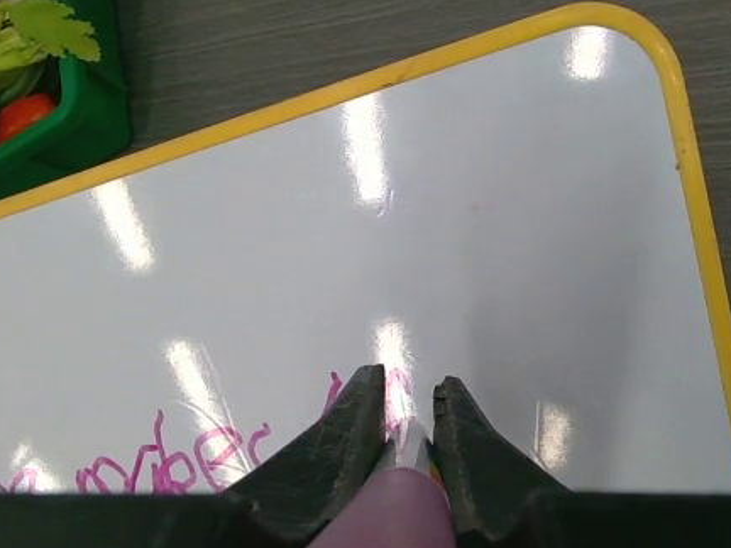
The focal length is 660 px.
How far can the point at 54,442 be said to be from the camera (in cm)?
24.8

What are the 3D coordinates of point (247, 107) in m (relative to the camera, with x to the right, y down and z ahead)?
(-0.075, -0.107, 0.440)

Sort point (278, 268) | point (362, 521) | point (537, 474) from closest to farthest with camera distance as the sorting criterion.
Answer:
point (362, 521)
point (537, 474)
point (278, 268)

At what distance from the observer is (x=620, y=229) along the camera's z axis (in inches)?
7.09

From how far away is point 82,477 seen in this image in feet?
0.807

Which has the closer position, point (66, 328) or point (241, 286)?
point (241, 286)

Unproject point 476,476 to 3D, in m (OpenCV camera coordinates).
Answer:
(0.015, 0.027, 0.085)

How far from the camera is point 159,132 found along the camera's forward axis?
472mm

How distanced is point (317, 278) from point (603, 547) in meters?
0.178

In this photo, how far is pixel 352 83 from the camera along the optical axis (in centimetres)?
19.3

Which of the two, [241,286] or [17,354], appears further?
[17,354]

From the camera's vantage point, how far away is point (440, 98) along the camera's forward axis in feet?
0.615

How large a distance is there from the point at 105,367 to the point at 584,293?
163 millimetres

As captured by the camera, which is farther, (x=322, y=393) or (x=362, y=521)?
(x=322, y=393)

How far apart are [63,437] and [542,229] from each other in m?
0.186

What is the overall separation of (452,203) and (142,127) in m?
0.350

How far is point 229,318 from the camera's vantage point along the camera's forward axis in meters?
0.219

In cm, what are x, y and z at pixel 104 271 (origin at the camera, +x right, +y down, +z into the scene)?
(-8.7, -0.1, 23.0)

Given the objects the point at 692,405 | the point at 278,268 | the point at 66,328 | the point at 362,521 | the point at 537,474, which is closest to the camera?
the point at 362,521

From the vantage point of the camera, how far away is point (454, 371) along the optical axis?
0.200 m

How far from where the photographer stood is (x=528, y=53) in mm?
179

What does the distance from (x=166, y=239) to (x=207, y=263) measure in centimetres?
1.6

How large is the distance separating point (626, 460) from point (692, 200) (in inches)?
3.10
